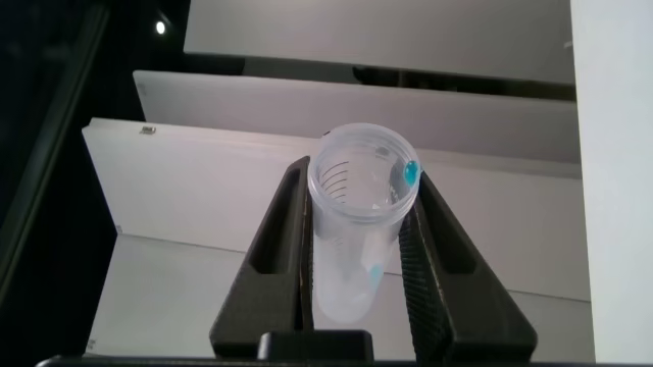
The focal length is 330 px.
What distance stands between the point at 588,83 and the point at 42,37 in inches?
131.29

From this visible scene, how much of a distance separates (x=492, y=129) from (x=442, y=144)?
157mm

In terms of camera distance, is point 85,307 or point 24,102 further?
point 85,307

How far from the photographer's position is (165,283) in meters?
1.149

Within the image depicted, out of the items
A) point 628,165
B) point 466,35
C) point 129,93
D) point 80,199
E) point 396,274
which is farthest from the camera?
point 129,93

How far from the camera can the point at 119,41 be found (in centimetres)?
292.5

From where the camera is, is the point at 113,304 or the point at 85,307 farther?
the point at 85,307

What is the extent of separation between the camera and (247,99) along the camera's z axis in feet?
3.740

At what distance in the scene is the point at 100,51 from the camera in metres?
2.734

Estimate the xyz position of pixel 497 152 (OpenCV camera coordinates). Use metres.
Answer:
(0.576, -0.098, 1.073)

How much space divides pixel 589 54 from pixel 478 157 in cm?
55.9

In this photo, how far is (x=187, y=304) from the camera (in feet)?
3.671

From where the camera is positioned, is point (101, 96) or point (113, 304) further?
point (101, 96)

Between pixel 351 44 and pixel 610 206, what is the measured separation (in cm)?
135.7

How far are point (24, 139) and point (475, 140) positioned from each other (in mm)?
3040

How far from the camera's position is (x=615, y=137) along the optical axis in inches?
11.25

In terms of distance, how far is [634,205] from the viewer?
0.849ft

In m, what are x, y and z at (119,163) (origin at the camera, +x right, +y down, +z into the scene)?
(-0.637, -0.059, 1.039)

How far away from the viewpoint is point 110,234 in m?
3.012

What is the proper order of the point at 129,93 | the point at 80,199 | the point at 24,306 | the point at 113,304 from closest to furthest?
the point at 113,304, the point at 24,306, the point at 80,199, the point at 129,93

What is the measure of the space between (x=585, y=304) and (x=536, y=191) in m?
0.435

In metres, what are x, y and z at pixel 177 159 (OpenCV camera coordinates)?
(-0.434, -0.069, 0.994)

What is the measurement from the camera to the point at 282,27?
150.7 cm
